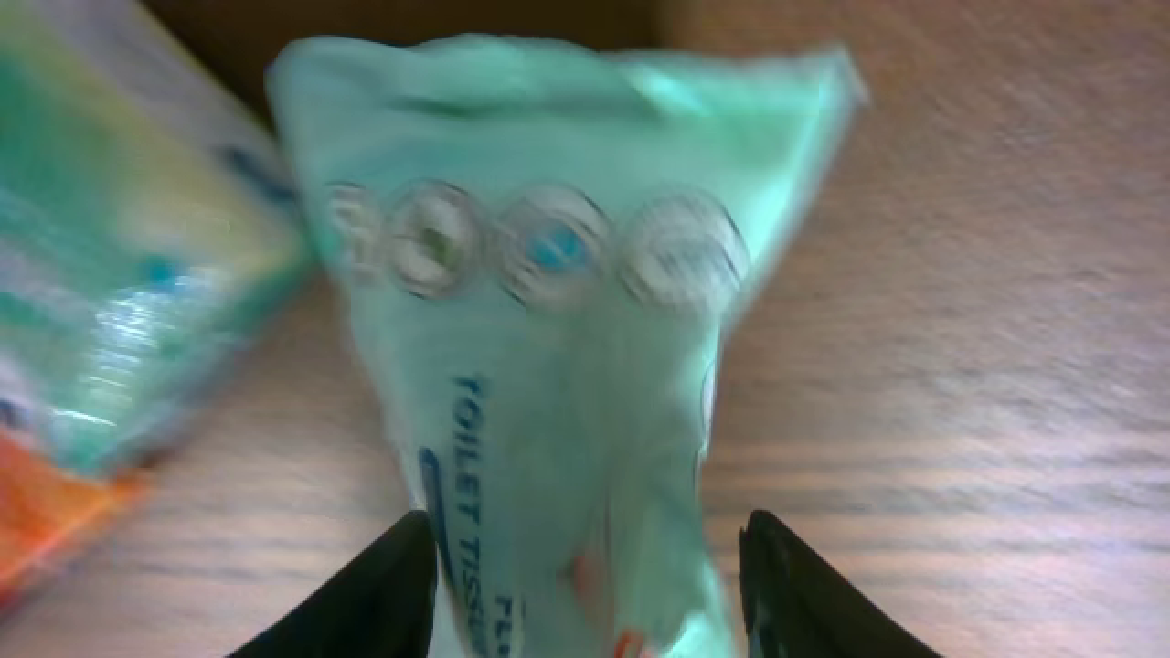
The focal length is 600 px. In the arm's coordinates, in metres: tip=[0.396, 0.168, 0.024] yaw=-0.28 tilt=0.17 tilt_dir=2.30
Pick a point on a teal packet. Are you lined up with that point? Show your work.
Teal packet: pixel (558, 191)
Spot straight below the gripper: (601, 442)
Offset right in the image ~ -0.005 m
Offset up in the image ~ 0.054 m
Image right, in the arm's axes = (cos(yaw), sin(yaw)) = (cos(-0.28), sin(-0.28)) = (0.961, -0.276)
Image up, in the arm's axes = (-sin(yaw), cos(yaw)) = (0.276, 0.961)
Move = offset right * image right + offset up * image up = -0.005 * (0.961, -0.276) + 0.054 * (0.276, 0.961) = (0.010, 0.053) m
Target = tip + move = (0.396, 0.168) + (0.010, 0.053) = (0.406, 0.221) m
Distance to move = sqrt(0.010**2 + 0.053**2) = 0.054 m
Lined up (within 0.02 m)? 0.054 >= 0.02, so no
